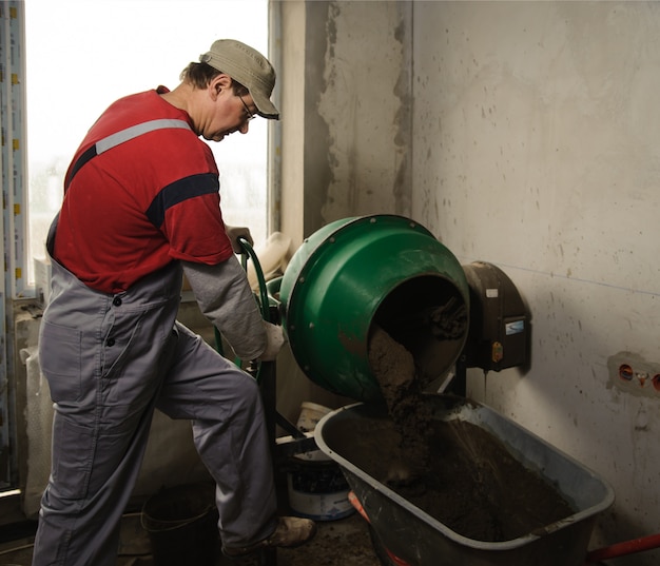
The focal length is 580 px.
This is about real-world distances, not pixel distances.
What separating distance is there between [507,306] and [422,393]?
486 mm

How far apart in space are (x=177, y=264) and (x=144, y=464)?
1.10 m

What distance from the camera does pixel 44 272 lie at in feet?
6.78

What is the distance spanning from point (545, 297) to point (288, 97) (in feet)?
4.74

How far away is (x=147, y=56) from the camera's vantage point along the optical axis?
92.9 inches

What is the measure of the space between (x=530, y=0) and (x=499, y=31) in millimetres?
172

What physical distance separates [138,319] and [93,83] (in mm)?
1291

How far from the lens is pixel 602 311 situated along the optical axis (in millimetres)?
1810

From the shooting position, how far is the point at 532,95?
2033 millimetres

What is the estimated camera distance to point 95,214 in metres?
1.38

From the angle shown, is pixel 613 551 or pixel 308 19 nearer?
pixel 613 551

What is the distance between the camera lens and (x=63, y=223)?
1445mm

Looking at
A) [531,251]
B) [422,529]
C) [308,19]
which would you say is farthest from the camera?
[308,19]

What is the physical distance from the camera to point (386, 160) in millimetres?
2760

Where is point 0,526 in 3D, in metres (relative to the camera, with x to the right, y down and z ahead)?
(-1.20, 0.89, 2.12)

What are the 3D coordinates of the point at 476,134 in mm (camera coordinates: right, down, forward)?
(584, -595, 2322)

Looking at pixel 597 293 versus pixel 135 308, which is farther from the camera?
pixel 597 293

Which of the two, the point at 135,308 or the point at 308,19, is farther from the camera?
the point at 308,19

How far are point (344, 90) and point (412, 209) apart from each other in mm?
640

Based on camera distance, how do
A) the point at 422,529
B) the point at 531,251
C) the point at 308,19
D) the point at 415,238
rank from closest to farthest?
the point at 422,529, the point at 415,238, the point at 531,251, the point at 308,19

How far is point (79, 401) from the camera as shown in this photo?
142 centimetres

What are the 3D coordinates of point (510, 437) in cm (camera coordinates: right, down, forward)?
(52, 45, 168)

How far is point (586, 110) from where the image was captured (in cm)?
183
